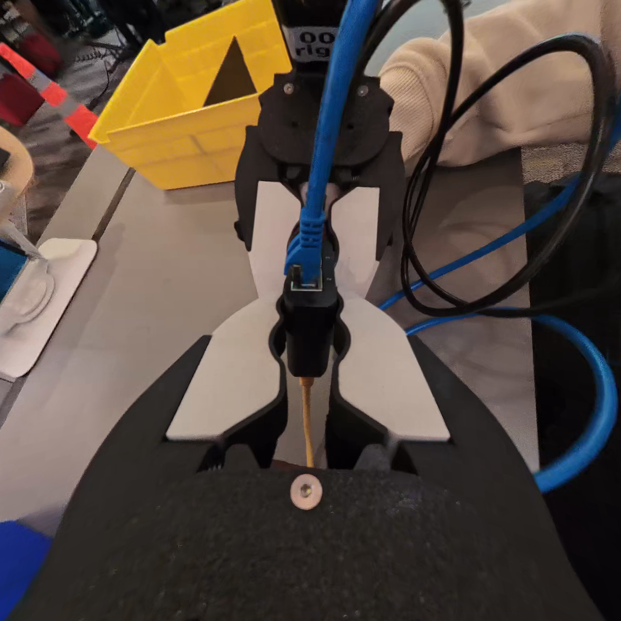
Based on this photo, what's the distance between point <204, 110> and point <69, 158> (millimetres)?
~2945 mm

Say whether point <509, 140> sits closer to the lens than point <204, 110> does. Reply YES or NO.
YES

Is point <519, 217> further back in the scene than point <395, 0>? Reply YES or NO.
YES

